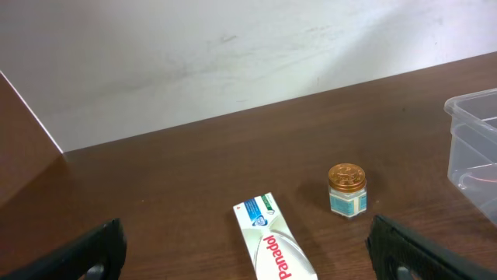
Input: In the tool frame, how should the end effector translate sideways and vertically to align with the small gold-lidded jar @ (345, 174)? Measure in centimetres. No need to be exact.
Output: right 11 centimetres / down 8 centimetres
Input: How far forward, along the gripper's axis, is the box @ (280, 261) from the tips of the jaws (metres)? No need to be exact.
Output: roughly 0.09 metres
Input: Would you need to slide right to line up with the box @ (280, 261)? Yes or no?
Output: yes
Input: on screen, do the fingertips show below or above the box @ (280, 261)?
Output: above
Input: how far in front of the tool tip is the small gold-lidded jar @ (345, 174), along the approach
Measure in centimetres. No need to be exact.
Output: roughly 16 centimetres
